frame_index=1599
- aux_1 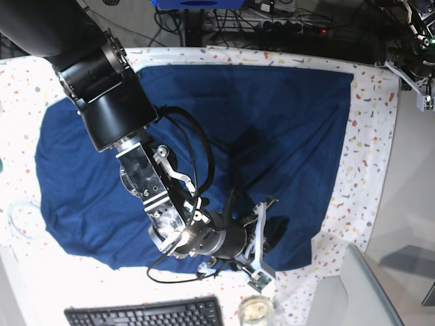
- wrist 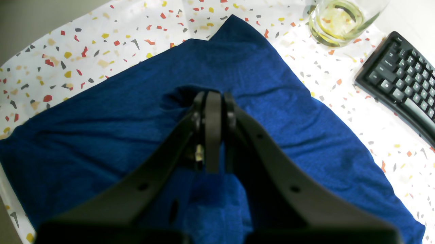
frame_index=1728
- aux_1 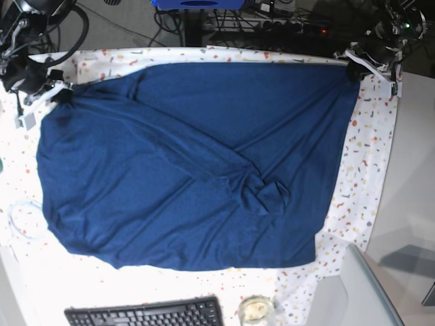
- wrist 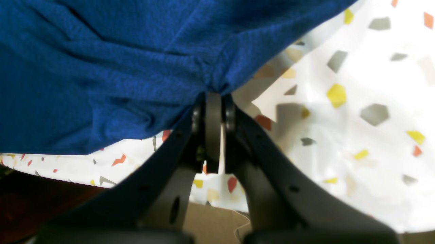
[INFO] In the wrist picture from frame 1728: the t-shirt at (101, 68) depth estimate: 5.7 inches
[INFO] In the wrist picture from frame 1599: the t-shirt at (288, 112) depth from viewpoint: 12.6 inches
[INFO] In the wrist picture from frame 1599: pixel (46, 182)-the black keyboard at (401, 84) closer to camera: pixel (46, 182)
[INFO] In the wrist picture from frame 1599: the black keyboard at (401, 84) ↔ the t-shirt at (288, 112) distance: 8.1 inches
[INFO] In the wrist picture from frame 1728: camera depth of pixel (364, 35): 4.0 inches
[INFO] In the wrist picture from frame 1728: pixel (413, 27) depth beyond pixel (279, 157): 0.9 inches
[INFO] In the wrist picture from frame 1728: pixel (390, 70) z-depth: 4.0 inches
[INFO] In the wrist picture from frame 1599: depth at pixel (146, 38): 13.4 inches
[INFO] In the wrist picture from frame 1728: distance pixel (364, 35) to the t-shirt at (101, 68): 6.9 inches
